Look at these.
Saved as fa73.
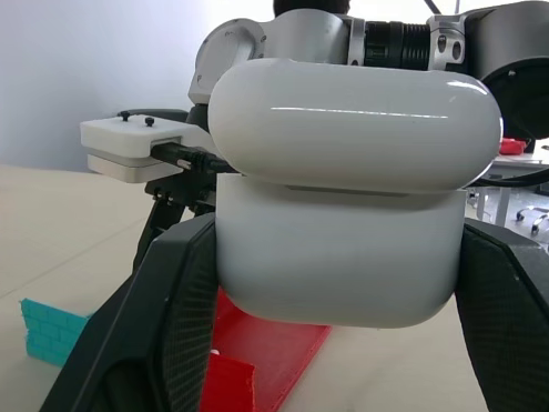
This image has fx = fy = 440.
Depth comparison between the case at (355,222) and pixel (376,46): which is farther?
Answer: pixel (376,46)
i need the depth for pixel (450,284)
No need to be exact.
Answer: about 84 mm
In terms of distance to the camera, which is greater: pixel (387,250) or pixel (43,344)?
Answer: pixel (43,344)
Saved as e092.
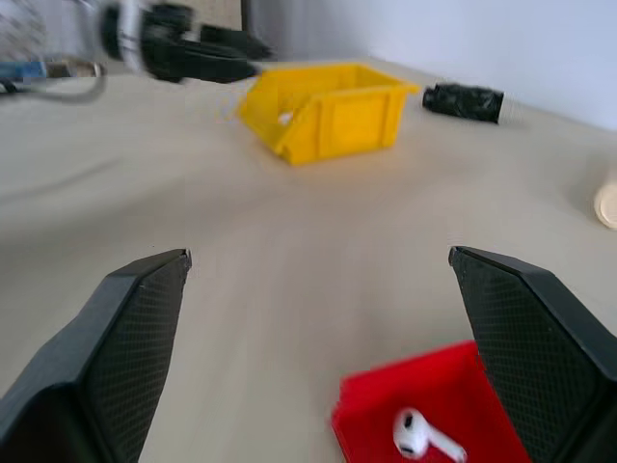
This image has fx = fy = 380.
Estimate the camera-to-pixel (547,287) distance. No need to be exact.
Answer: about 70 mm
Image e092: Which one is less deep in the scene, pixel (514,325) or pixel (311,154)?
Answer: pixel (514,325)
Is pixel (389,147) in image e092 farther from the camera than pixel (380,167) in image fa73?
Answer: yes
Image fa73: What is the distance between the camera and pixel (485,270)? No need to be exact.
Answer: about 78 mm
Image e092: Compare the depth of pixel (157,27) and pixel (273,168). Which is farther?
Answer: pixel (273,168)
